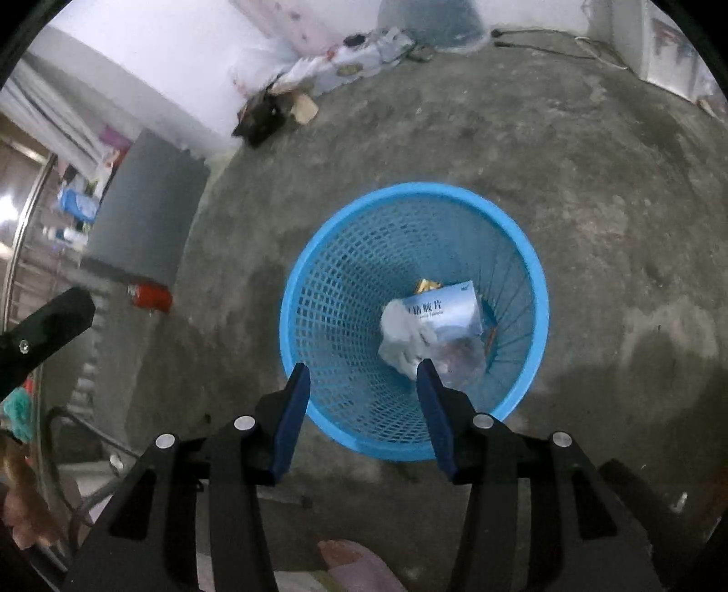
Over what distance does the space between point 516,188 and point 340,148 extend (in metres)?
0.443

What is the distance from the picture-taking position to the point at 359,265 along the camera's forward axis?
0.332 m

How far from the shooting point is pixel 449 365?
358mm

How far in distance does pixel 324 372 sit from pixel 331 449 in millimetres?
247

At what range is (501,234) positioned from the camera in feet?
0.677

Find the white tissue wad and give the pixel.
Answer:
[401,339]

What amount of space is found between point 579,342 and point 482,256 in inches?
8.41

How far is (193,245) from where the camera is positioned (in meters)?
0.894

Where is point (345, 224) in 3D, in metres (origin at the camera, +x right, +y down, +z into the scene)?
(-0.016, -0.079, 0.284)

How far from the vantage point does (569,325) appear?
0.319m

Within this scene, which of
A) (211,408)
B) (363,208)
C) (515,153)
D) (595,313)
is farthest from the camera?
(211,408)

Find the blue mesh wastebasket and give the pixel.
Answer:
[412,319]

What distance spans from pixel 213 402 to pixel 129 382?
767 mm

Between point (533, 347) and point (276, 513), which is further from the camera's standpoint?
point (276, 513)

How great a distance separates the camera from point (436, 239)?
12.19 inches

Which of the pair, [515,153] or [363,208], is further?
[515,153]

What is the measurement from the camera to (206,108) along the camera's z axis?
30.71 inches

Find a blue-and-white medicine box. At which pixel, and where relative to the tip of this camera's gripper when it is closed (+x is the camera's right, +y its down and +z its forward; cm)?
(448, 310), offset (11.0, -2.4, 21.2)

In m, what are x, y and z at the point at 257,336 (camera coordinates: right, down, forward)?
(-0.234, 0.081, 0.600)

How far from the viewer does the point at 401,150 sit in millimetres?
545

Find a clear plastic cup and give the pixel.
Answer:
[457, 362]
